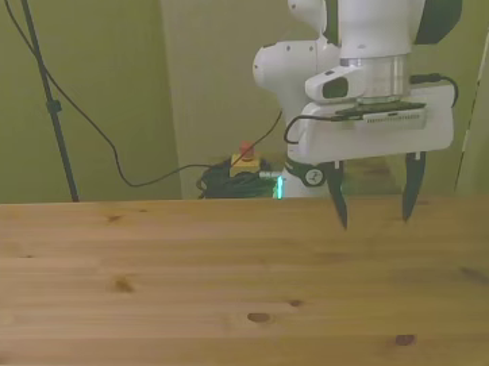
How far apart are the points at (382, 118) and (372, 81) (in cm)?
6.0
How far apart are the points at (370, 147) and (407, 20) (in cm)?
15.4
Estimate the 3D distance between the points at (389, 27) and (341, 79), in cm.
7.7
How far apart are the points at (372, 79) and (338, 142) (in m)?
0.088
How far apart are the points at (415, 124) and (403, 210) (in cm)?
12.2
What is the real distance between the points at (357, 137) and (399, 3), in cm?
15.9
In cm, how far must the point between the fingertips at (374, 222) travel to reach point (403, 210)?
4.2
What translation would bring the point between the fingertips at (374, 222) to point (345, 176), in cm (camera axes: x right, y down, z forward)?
-4.9, -6.0, -3.7
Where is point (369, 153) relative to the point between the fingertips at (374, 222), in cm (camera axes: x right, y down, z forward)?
-2.1, -8.7, -5.4
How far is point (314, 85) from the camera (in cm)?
65.5
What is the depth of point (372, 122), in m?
0.674
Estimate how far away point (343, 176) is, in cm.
70.2
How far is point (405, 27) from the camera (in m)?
0.621
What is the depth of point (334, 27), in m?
0.673
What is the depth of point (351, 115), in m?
0.667
